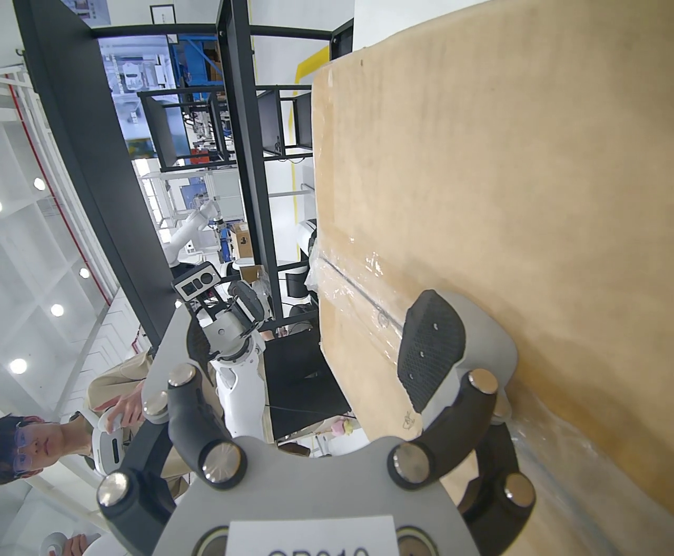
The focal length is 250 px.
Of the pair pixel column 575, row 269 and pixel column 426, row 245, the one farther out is pixel column 426, row 245.
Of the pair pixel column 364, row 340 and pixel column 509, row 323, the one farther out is pixel column 364, row 340.
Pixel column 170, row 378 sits 3.0 inches from the camera.
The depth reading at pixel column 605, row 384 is 2.6 inches.
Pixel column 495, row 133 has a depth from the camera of 2.9 inches.
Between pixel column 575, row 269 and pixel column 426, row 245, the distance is 2.0 inches.
